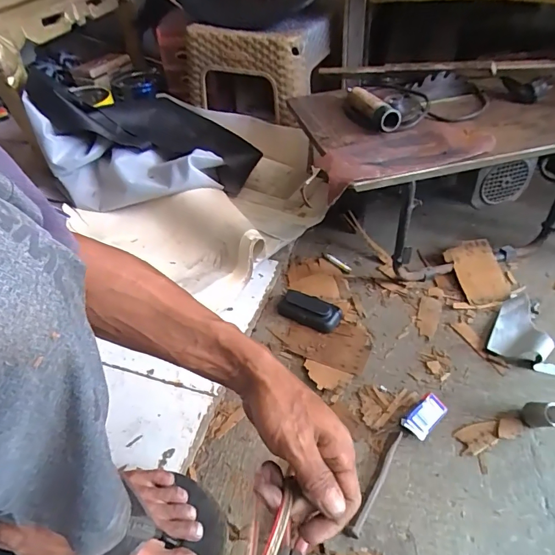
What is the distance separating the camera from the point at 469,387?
0.59m

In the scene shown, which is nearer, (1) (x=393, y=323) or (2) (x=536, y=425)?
(2) (x=536, y=425)

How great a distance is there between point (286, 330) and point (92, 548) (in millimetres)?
408

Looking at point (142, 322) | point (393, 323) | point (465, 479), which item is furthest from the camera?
point (393, 323)

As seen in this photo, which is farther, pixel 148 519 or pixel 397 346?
pixel 397 346

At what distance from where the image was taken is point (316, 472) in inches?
12.03

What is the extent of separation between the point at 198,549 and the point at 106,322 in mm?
284

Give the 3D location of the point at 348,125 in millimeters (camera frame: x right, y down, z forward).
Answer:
(116, -250, 677)

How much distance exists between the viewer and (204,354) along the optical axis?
1.178 feet

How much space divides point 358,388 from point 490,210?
522 mm

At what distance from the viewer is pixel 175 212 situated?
0.81m

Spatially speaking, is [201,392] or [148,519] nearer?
[148,519]

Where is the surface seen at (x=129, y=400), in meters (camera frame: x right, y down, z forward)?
(-0.212, 0.176, 0.591)

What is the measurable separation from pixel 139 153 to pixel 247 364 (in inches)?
26.33

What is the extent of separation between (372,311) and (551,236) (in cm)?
40.9

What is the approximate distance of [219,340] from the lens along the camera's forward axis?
35.3 centimetres

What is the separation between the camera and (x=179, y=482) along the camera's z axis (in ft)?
1.64

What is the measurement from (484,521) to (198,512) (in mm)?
326

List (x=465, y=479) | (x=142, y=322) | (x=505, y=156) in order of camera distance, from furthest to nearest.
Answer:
(x=505, y=156) → (x=465, y=479) → (x=142, y=322)

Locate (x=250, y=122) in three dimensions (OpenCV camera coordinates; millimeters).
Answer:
(-63, -358, 955)

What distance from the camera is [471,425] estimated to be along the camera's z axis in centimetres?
54.4

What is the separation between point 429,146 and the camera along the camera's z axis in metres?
0.60

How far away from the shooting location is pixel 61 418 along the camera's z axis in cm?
26.8
